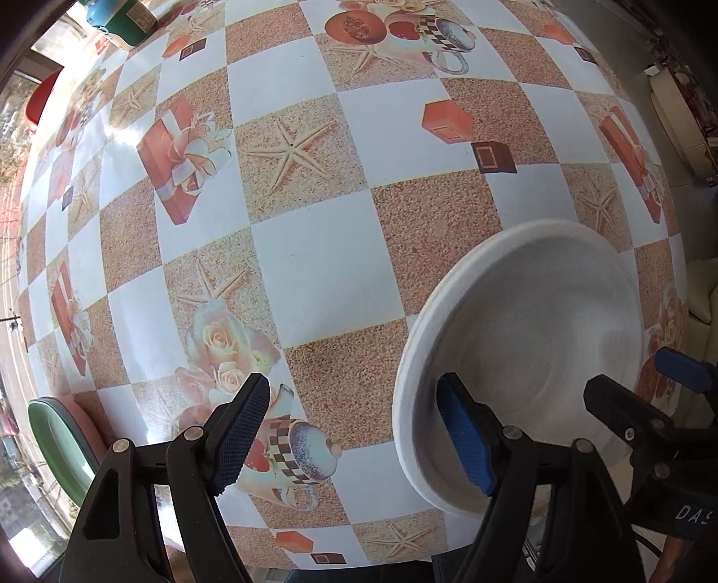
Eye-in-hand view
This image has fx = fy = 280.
I want to know how far pixel x=581, y=228 is from the camera. No need to be exact. Say it as you would aloud.
=> Three inches
I'm wondering how far pixel x=367, y=488 is from pixel x=181, y=411. No need to be exact. Say it as you would aloud.
=> Five inches
Pixel x=313, y=502 vs pixel x=496, y=455, which is nearer the lens?
=> Pixel x=496, y=455
i need the depth for pixel x=132, y=410
No need to be exact. Say it as you would aloud.
=> Six inches
Let me check the distance from pixel x=291, y=114 to pixel x=132, y=410. No need to be exact. Say it as you would aloud.
=> Nine inches
How much distance lies between pixel x=313, y=502 and pixel x=496, y=455, point to point? No need to be exact. Say it as you would aloud.
=> Five inches
Depth to pixel x=367, y=488, please. No need to be exact. Say it as you would aloud.
=> Five inches
Can you tell how far pixel x=181, y=411 is from the camera? No need to be exact. Say it as you would aloud.
=> Six inches
